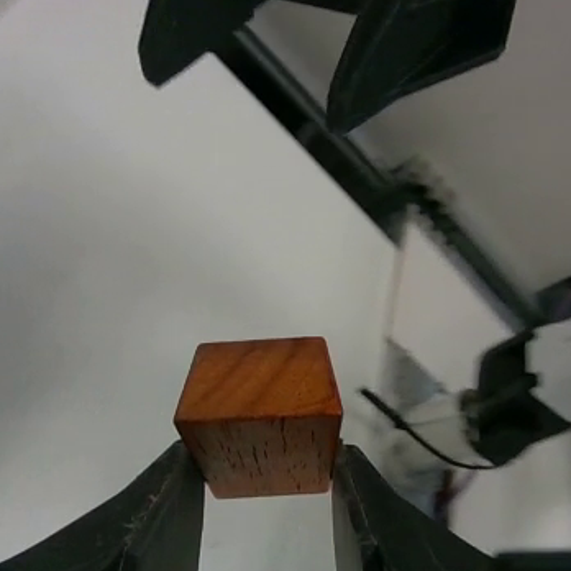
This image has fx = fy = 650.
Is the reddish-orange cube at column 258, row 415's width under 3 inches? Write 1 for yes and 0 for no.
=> 1
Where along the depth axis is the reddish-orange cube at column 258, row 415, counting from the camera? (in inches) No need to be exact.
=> 5 inches
